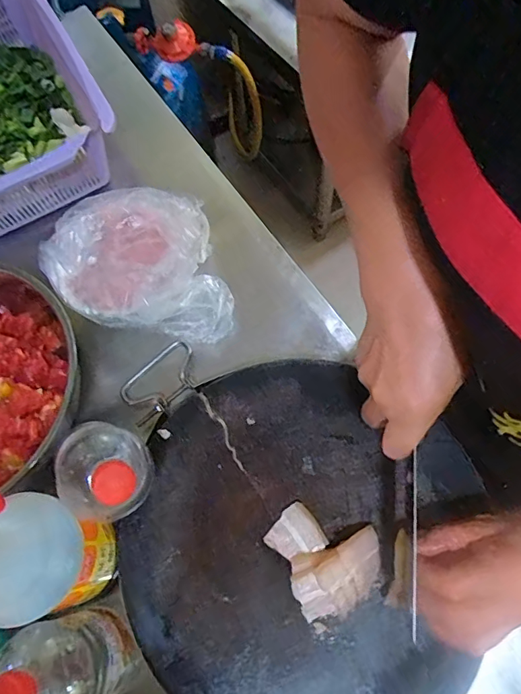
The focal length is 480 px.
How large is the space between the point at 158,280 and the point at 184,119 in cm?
90.2

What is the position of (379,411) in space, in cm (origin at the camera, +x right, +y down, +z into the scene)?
(8.2, 4.5, 32.9)

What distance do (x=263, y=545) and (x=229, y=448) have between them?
0.09 m

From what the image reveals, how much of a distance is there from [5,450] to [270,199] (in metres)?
1.31

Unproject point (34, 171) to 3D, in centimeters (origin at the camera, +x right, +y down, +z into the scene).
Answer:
(-24.0, -18.7, 50.9)

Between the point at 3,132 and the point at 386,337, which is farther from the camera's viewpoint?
the point at 3,132

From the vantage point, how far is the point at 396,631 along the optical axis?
15.06 inches

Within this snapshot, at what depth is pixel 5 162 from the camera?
0.57 m

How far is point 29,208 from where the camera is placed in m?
0.58

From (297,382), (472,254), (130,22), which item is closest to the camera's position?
(472,254)

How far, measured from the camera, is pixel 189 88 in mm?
1147

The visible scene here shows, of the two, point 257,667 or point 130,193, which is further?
point 130,193

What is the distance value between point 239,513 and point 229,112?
1286 mm

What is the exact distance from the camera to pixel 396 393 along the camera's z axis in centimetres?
31.1

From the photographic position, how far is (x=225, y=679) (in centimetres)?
38.4

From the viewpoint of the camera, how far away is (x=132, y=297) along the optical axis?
0.48m

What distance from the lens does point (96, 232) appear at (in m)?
0.51

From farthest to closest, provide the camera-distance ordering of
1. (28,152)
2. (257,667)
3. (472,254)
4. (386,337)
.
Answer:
(28,152)
(257,667)
(386,337)
(472,254)

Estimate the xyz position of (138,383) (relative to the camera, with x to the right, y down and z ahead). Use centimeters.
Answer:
(-13.2, 4.0, 51.6)

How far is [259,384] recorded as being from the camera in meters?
0.47

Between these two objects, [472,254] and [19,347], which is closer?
[472,254]

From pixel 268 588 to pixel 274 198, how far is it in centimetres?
138.7

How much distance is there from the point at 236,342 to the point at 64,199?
29.1 cm
